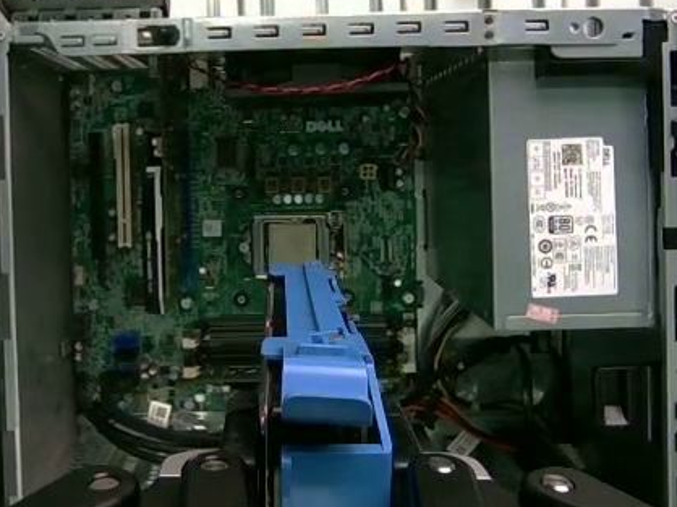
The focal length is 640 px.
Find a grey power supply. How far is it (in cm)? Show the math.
Position in the image: (569, 206)
Edges: (538, 64), (544, 330)
Apparent size = √((544 - 538)² + (330 - 64)²) = 266 px
True size ≈ 12.9 cm
Depth = focal length · true size / apparent size = 640 · 12.9 / 266 = 31.0 cm
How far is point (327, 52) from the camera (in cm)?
30.8
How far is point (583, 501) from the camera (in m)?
0.100
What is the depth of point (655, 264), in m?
0.308
